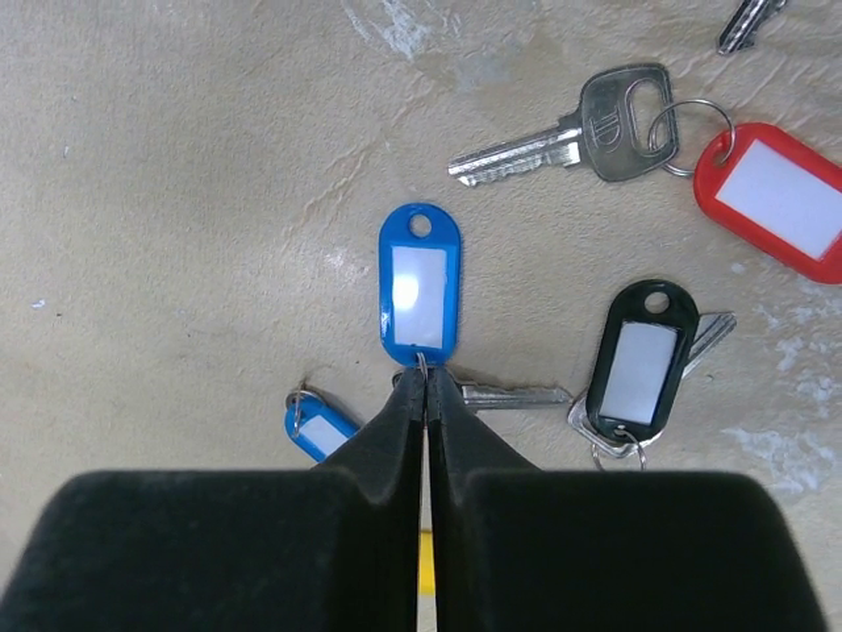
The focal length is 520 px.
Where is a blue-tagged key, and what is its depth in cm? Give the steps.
Location: (419, 236)
Endpoints: (420, 203), (420, 353)
Span in pixels = 353 - 203 = 150 px
Real span ≈ 4.3 cm
Distance = focal length · real span / span in pixels = 520 · 4.3 / 150 = 14.9 cm
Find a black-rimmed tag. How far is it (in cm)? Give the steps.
Location: (647, 336)
Endpoints: (600, 348), (681, 373)
Span in pixels = √((681 - 600)² + (373 - 348)²) = 85 px
Real span ≈ 2.2 cm
Distance = focal length · real span / span in pixels = 520 · 2.2 / 85 = 13.5 cm
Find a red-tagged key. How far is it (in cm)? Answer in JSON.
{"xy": [776, 194], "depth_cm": 11.3}
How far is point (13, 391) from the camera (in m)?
0.198
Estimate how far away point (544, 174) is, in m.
0.126
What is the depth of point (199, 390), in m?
0.179
